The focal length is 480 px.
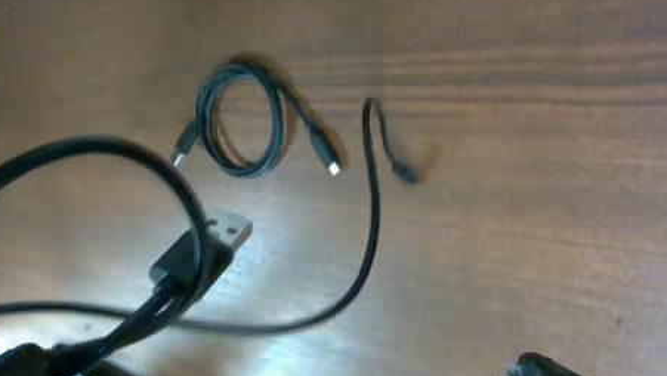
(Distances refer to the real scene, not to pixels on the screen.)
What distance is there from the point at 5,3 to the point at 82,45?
174 millimetres

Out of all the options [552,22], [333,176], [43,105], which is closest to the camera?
[552,22]

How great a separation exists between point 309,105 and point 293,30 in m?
0.053

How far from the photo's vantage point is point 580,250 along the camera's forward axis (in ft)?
0.871

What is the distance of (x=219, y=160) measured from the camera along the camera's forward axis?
15.49 inches

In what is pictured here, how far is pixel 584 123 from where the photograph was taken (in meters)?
0.252

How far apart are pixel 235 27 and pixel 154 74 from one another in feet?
0.361

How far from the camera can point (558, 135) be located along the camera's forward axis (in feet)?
0.853

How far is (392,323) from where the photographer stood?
339mm

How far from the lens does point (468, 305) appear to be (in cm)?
30.6

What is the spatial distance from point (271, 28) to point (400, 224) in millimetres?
165

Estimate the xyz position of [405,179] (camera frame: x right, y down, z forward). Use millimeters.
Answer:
(45, -5, 312)

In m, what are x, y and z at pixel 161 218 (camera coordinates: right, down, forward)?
(-0.171, 0.030, 0.464)

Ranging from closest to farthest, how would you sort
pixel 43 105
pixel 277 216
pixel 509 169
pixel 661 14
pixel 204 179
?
pixel 661 14 → pixel 509 169 → pixel 277 216 → pixel 204 179 → pixel 43 105

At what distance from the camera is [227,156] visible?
1.297 feet

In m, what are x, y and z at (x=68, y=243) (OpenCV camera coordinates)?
(-0.343, 0.072, 0.587)

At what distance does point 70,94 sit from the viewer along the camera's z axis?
1.678 feet

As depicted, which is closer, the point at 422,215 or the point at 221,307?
the point at 422,215

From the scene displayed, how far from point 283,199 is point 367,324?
113 mm

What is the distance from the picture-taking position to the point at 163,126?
43.3 centimetres

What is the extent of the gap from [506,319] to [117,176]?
398 mm

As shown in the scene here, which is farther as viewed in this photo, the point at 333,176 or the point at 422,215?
the point at 333,176

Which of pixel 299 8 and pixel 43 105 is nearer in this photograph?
pixel 299 8
